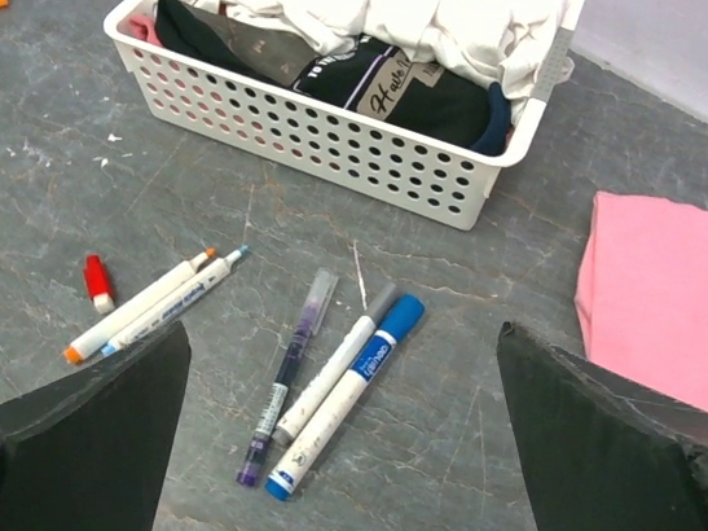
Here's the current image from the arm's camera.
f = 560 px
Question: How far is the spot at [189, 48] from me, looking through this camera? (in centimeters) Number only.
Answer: 36

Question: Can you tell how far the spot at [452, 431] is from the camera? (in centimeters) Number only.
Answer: 32

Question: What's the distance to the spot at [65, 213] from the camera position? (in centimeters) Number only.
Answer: 39

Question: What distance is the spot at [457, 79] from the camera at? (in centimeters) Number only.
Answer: 38

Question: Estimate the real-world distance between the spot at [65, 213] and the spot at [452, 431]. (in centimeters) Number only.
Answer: 30

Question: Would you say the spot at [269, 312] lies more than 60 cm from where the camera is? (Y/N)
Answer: N

